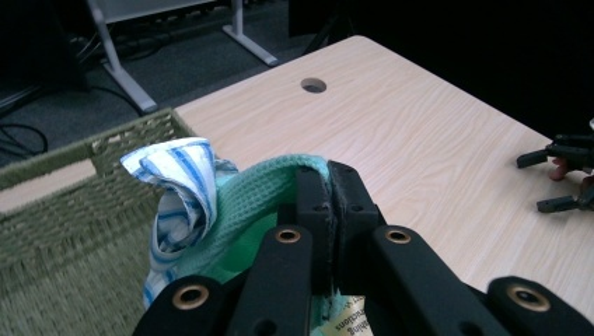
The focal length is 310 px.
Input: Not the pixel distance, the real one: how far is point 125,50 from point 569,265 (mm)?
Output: 1991 millimeters.
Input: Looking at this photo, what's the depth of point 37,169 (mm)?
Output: 272 millimeters.
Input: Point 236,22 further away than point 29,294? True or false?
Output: True.
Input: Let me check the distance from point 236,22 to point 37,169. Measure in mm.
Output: 1781 millimeters.
